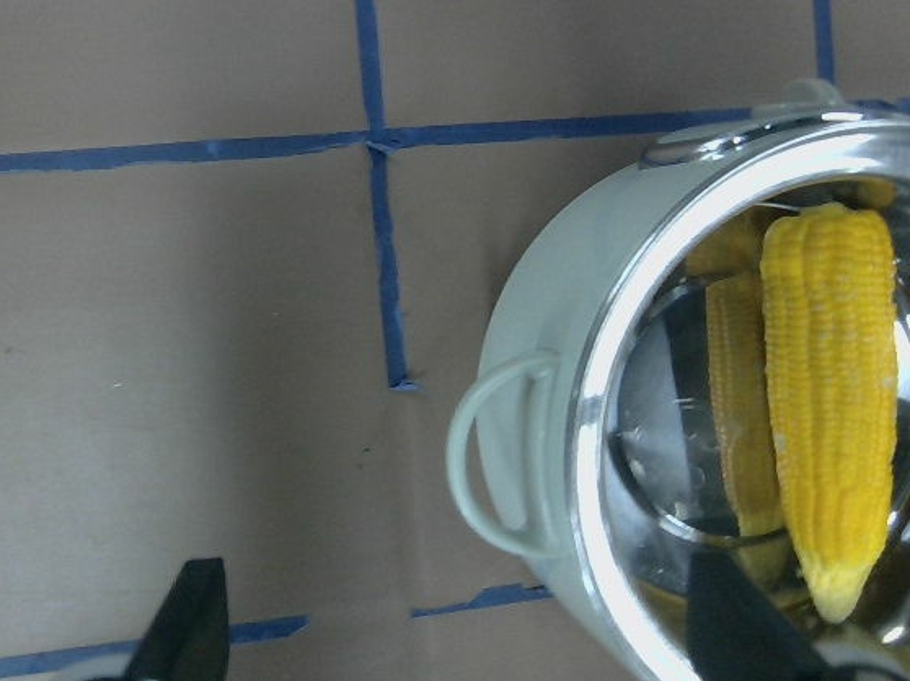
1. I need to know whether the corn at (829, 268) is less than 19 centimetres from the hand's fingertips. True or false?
False.
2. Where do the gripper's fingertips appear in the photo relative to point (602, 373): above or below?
Below.
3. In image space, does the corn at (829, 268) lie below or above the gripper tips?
Above.
